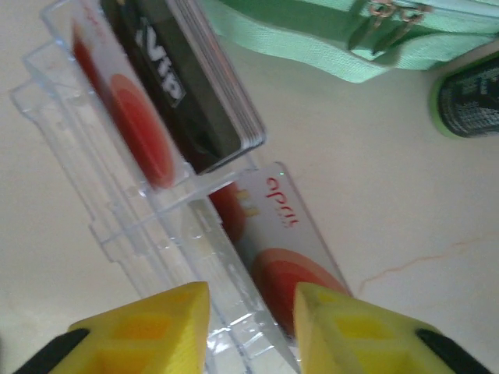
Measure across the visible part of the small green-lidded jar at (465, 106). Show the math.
True size ≈ 4.5 cm
Edge pixels: (465, 67), (465, 137)
Size in the image = 137 - 67 = 70 px
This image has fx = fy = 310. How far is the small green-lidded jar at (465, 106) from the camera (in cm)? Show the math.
Distance = focal length × true size / size in the image = 310 × 4.5 / 70 = 19.9 cm
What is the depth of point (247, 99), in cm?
9.6
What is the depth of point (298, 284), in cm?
8.9
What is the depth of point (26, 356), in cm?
21.1
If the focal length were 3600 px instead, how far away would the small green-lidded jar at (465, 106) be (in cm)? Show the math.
Distance = focal length × true size / size in the image = 3600 × 4.5 / 70 = 231.4 cm
